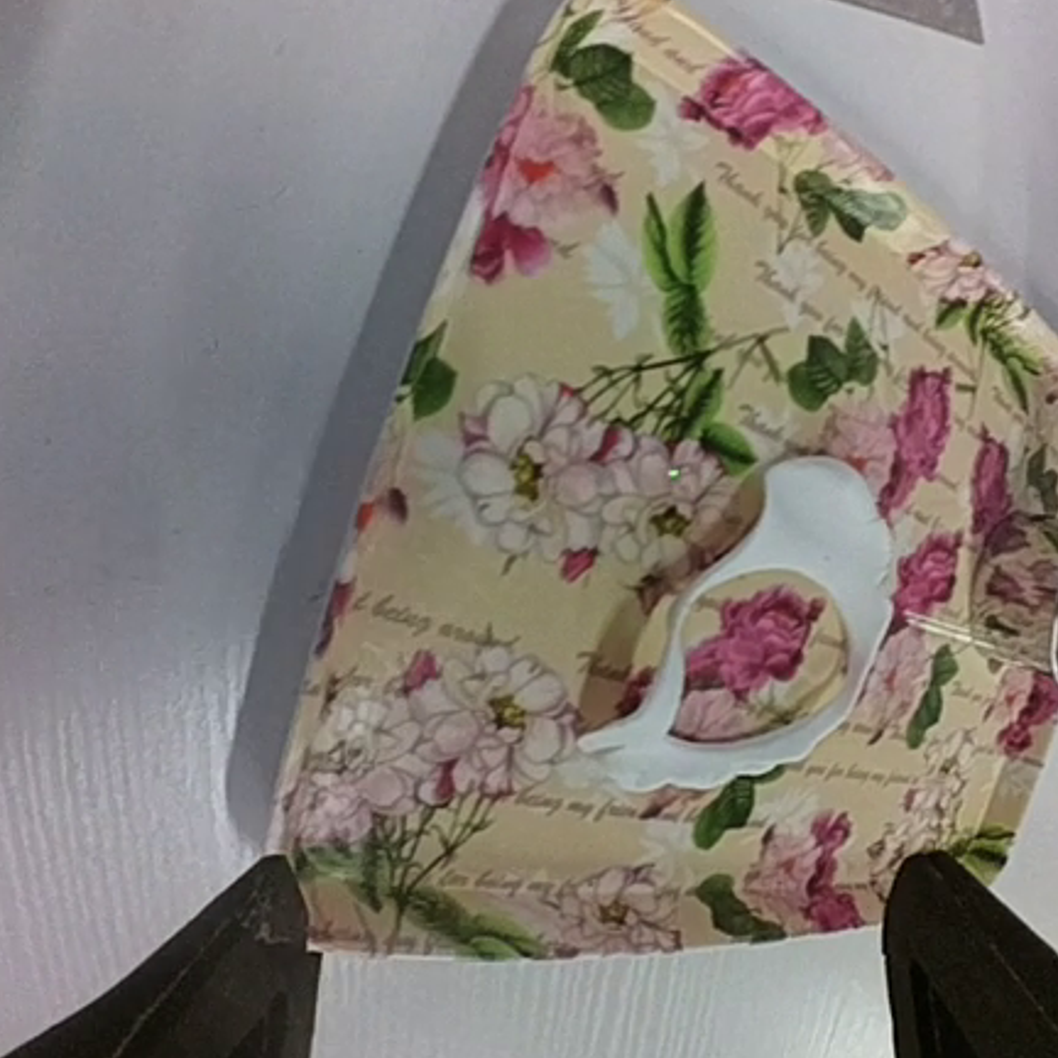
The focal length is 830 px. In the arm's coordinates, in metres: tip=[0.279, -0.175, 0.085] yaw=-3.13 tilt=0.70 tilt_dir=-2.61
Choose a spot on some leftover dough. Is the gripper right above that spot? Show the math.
Leftover dough: pixel (826, 540)
Where the gripper would land: (377, 702)
Offset right in the image ≈ 0.116 m
Offset up in the image ≈ 0.023 m
Image right, in the arm's axes = (cos(yaw), sin(yaw)) = (cos(-3.13), sin(-3.13)) = (-1.000, -0.012)
Image up, in the arm's axes = (-sin(yaw), cos(yaw)) = (0.012, -1.000)
Move = offset right × image right + offset up × image up = 0.116 × (-1.000, -0.012) + 0.023 × (0.012, -1.000) = (-0.116, -0.024) m
New position = tip + move = (0.279, -0.175) + (-0.116, -0.024) = (0.163, -0.199) m
Distance to move = √((-0.116)² + (-0.024)²) = 0.118 m
Lined up (within 0.02 m)? 0.118 ≥ 0.02, so no
